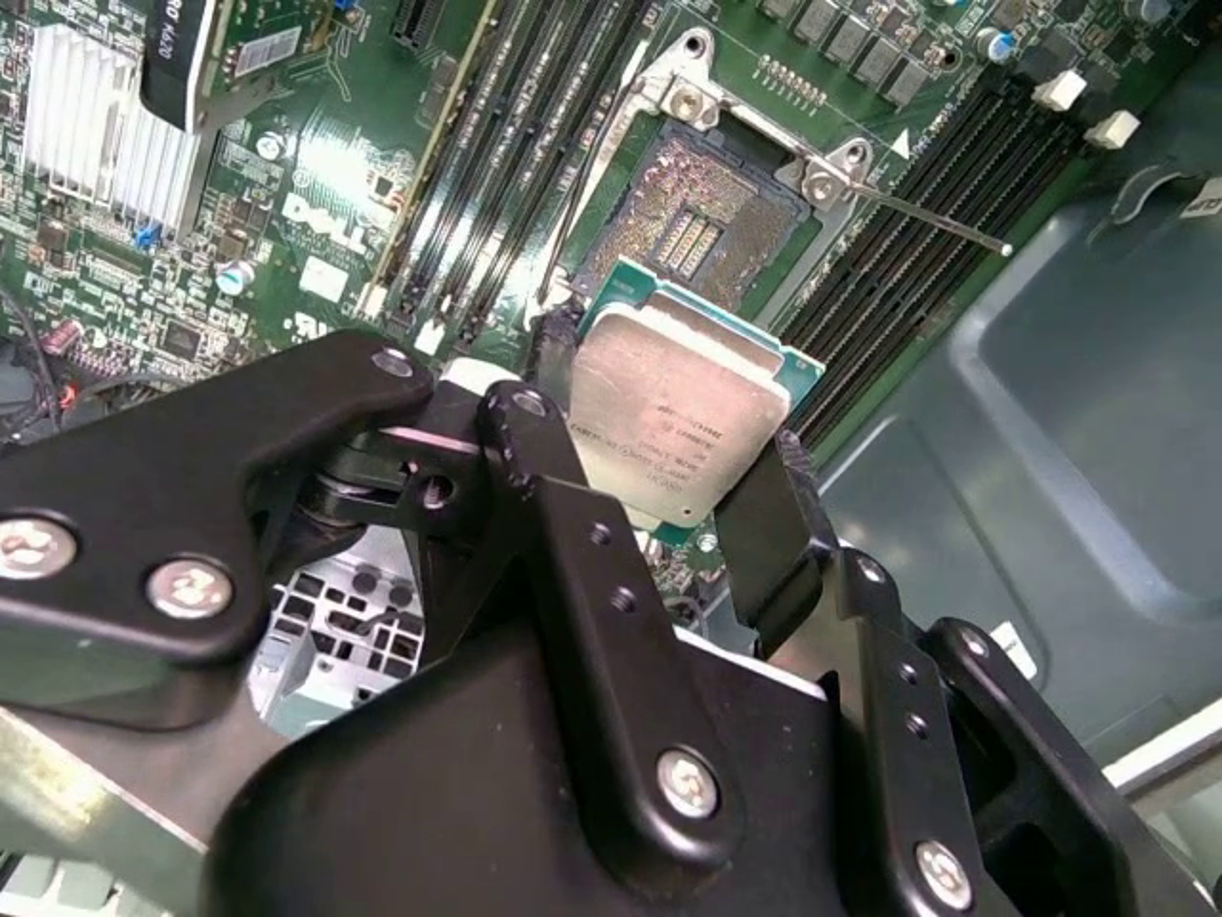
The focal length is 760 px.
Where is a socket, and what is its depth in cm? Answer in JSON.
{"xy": [695, 222], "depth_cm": 22.8}
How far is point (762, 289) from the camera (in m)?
0.241
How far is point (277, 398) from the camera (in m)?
0.088
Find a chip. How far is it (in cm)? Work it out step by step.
Location: (684, 413)
Opposite edges: (574, 354), (757, 458)
Size in the image = √((757 − 574)² + (458 − 354)²) = 210 px
True size ≈ 4.2 cm
Depth = focal length × true size ÷ size in the image = 760 × 4.2 ÷ 210 = 15.2 cm
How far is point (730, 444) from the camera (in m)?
0.149
